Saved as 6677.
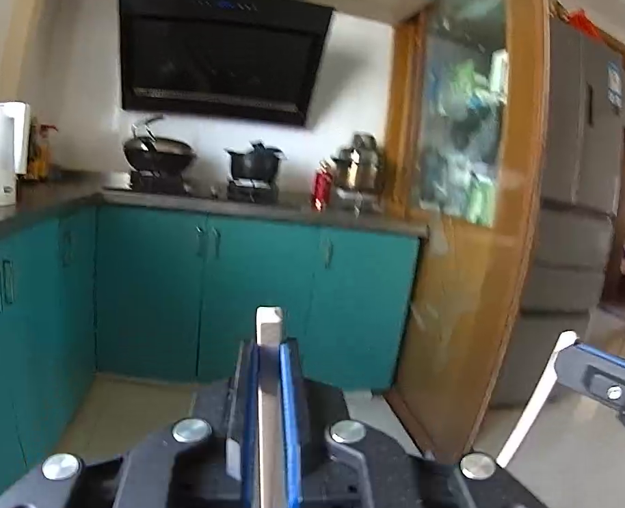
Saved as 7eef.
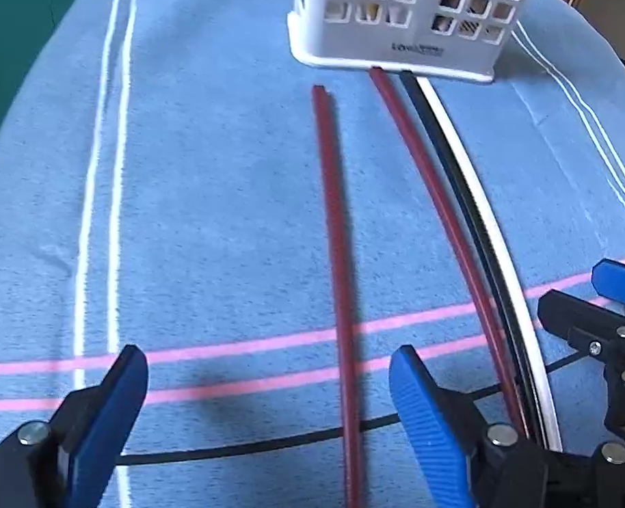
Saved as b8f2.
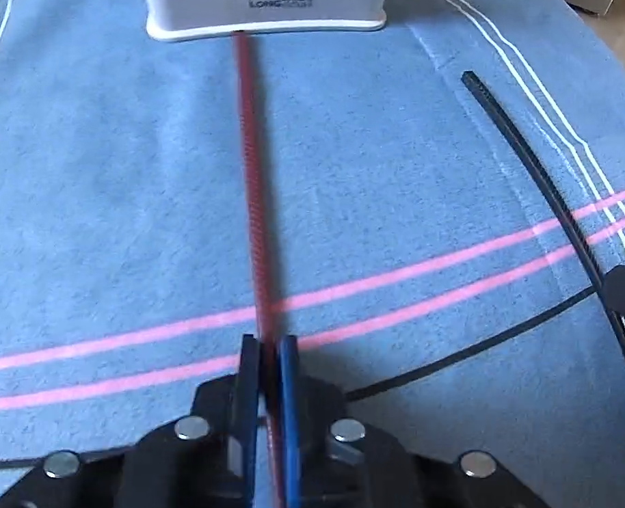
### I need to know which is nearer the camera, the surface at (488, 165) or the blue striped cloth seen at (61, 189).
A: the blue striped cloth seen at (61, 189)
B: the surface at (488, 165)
A

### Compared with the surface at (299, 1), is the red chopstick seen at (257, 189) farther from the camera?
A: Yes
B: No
B

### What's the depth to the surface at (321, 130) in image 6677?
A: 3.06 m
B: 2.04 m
B

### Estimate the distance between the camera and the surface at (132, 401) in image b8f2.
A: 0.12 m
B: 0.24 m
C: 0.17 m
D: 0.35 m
A

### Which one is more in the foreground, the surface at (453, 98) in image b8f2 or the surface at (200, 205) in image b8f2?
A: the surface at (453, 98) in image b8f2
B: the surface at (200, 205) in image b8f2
B

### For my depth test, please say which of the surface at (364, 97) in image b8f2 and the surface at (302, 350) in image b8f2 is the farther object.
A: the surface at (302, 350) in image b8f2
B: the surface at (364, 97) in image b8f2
B

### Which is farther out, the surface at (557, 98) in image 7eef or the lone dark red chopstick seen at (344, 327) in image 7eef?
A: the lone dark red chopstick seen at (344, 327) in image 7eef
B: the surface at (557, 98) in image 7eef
B

